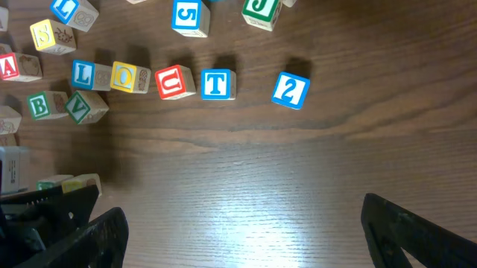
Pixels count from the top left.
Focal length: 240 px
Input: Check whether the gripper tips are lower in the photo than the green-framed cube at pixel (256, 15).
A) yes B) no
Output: A
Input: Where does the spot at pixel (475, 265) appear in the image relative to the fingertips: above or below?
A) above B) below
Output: B
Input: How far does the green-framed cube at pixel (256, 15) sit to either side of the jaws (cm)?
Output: 1.8 cm right
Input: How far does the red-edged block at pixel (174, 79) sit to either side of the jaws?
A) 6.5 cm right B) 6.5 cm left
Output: B
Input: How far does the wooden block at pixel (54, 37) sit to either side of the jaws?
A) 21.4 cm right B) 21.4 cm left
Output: B
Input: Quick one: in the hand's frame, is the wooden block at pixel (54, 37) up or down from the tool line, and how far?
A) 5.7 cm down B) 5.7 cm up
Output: B
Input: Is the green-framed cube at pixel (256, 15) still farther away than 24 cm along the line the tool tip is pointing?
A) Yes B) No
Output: B
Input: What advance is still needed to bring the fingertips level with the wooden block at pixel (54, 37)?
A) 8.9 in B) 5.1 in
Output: A
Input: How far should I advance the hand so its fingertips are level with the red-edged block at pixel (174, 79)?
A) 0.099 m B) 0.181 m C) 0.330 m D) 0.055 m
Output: B
